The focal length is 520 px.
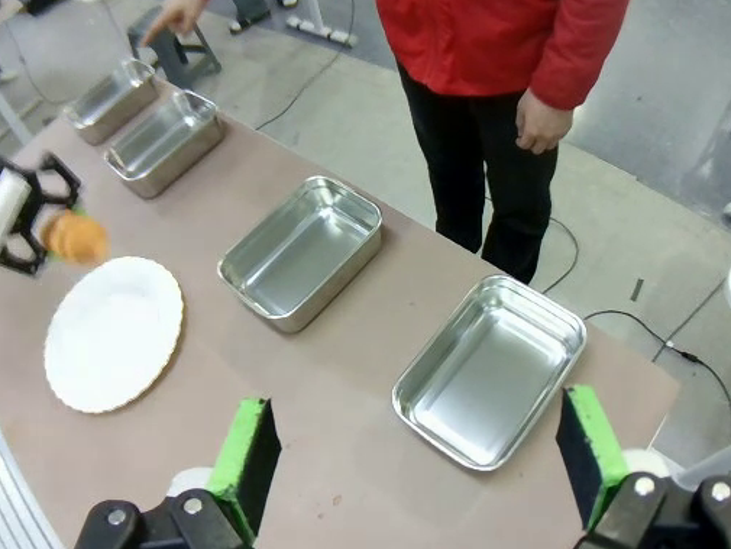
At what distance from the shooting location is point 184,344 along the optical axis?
613mm

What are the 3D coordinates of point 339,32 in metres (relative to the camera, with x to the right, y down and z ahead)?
(-0.145, -1.251, 2.512)

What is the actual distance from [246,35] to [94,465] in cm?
272.2

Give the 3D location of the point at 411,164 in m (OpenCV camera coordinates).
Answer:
(0.174, -0.417, 1.947)

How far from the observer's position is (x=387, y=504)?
0.475 meters

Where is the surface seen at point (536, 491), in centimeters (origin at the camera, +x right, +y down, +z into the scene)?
(16.2, 21.0, 45.5)

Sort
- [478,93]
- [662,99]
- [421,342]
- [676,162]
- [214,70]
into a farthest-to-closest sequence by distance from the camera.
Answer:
[214,70] > [662,99] > [676,162] > [478,93] > [421,342]

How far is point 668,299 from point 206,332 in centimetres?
141.5

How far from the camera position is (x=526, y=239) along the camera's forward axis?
1.208 meters

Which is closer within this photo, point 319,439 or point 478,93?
point 319,439

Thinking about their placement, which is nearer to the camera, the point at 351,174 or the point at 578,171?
the point at 578,171

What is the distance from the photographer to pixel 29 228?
0.496m

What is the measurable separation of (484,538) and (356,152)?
1761mm

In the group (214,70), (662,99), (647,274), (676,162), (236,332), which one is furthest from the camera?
(214,70)

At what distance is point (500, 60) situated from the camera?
700 millimetres

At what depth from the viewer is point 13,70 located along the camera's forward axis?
3113 mm

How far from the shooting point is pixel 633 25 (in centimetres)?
226.3

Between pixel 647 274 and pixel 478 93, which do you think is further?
pixel 647 274

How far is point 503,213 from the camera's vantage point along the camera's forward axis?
3.795ft

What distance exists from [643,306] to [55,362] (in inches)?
60.12

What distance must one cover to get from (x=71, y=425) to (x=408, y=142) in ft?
5.585

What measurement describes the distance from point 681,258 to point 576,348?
1.330 meters

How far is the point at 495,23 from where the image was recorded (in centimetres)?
63.7
